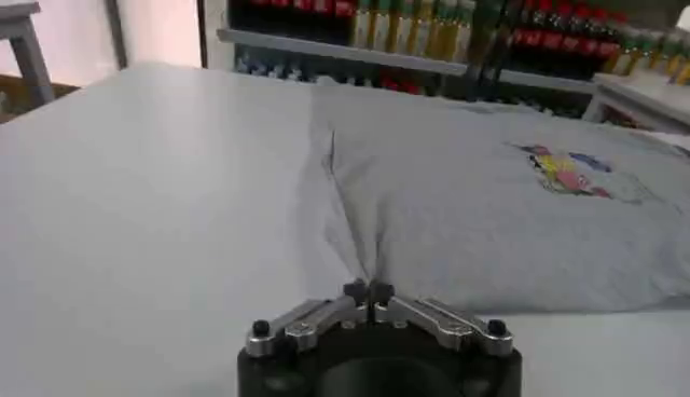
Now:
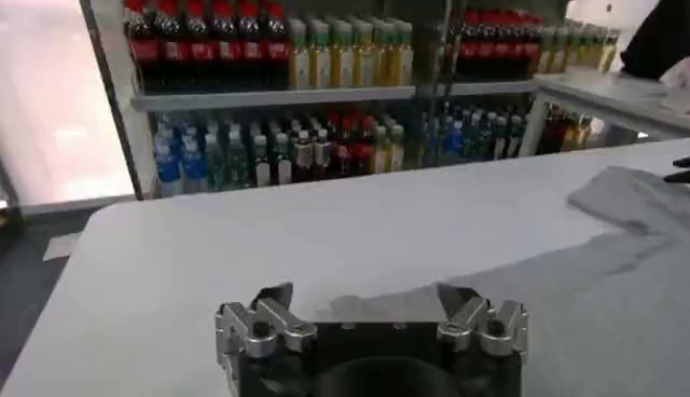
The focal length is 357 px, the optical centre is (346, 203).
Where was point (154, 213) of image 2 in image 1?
[174, 72]
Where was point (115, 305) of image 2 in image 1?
[122, 97]
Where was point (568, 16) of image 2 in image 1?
[680, 25]
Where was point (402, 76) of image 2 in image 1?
[457, 53]
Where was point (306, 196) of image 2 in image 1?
[280, 87]
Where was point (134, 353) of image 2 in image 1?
[118, 112]
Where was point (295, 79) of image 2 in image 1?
[354, 37]
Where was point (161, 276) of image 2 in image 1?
[155, 94]
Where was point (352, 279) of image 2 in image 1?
[265, 122]
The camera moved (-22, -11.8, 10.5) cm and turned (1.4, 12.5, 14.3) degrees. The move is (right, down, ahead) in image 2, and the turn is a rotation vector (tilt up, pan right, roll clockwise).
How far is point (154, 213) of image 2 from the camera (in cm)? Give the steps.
Match in image 1: (174, 72)
Lens distortion: small
Corrected for the turn = (174, 72) rotated by (-1.4, -12.5, -14.3) degrees = (35, 126)
Shift in x = 35 - 154 = -119 px
Pixels from centre = 35 - 346 = -311 px
Depth = (focal length × move right - pixels from centre × move ahead) / shift = (357 × (-22) - (-311) × 10.5) / (-119) = (-7854 - (-3265.5)) / (-119) = -4588.5 / (-119) = 38.6 cm
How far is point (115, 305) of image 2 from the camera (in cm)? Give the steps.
Match in image 1: (122, 97)
Lens distortion: small
Corrected for the turn = (122, 97) rotated by (-1.4, -12.5, -14.3) degrees = (-28, 167)
Shift in x = -28 - 115 = -143 px
Pixels from centre = -28 - 346 = -374 px
Depth = (focal length × move right - pixels from centre × move ahead) / shift = (357 × (-22) - (-374) × 10.5) / (-143) = (-7854 - (-3927)) / (-143) = -3927 / (-143) = 27.5 cm
